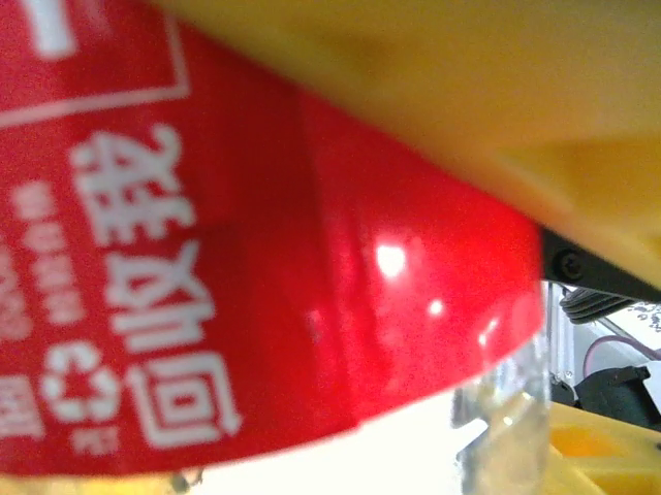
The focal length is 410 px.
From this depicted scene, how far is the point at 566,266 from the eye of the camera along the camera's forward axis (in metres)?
0.083

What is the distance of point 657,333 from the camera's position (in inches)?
25.73

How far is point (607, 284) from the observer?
77mm
